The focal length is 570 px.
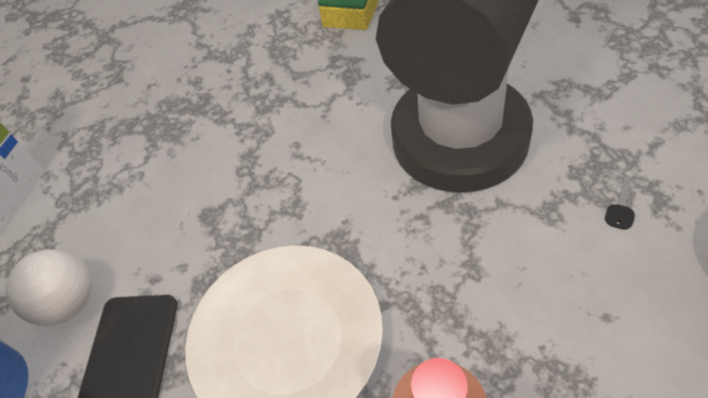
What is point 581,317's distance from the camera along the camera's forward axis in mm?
461

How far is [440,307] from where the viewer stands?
48.2 cm

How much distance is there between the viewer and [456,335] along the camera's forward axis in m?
0.466

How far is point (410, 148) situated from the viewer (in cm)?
54.1

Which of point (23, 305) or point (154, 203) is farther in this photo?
point (154, 203)

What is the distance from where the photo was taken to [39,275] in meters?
0.475

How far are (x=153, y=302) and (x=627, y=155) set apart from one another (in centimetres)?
46.3

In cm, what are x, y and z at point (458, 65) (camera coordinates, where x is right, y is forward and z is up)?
(7.9, 42.9, 10.0)

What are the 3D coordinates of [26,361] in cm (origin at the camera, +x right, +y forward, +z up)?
(-28.8, 50.2, -14.3)

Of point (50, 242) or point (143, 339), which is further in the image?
point (50, 242)

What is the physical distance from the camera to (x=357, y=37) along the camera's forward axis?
2.299ft

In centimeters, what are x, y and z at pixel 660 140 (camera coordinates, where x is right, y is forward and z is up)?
(29.7, 55.3, 5.7)

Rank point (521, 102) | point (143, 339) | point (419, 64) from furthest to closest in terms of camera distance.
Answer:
point (521, 102) → point (143, 339) → point (419, 64)

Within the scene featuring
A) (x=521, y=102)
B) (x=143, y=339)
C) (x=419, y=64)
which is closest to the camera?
(x=419, y=64)

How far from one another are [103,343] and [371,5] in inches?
19.08

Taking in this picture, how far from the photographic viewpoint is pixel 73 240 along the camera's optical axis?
0.573m

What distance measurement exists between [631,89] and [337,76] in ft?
1.042

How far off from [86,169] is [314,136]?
25.5cm

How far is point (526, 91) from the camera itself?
61.3 cm

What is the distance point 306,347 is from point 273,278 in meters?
0.071

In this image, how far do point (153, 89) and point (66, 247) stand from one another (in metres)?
0.223

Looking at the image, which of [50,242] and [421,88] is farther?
[50,242]

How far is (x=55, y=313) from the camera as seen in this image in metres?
0.482
